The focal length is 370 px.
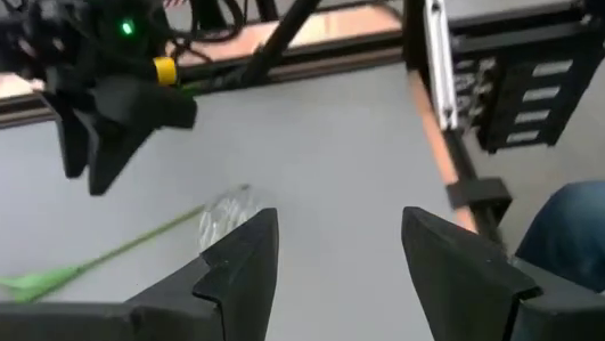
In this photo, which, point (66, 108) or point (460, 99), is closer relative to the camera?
point (66, 108)

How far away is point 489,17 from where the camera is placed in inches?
19.70

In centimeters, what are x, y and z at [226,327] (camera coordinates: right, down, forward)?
(-1.3, 2.7, 6.4)

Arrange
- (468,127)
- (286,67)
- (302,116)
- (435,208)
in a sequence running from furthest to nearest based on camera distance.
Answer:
1. (468,127)
2. (286,67)
3. (302,116)
4. (435,208)

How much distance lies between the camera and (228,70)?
0.54 metres

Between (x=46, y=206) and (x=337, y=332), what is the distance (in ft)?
1.25

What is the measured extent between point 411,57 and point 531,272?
44.6 centimetres

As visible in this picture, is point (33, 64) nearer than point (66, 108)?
Yes

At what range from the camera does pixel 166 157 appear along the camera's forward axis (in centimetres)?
46.3

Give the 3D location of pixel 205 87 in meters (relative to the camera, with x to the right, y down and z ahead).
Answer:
(-0.138, -0.119, 0.526)

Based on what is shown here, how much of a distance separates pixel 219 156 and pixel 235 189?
2.31 inches

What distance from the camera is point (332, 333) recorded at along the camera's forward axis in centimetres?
30.2

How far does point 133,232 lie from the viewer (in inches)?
15.78

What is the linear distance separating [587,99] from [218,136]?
1626 mm

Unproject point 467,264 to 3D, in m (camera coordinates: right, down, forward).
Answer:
(0.031, 0.018, 0.070)

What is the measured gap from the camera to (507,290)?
0.06 m

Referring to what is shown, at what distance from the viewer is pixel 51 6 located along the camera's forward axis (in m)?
0.24

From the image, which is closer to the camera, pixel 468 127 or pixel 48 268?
pixel 48 268

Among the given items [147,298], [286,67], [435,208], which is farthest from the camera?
[286,67]

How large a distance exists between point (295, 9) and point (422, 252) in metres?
0.40

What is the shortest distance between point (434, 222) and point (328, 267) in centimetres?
25.8

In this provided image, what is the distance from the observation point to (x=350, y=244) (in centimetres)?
34.7

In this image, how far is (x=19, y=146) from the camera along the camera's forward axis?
533 millimetres
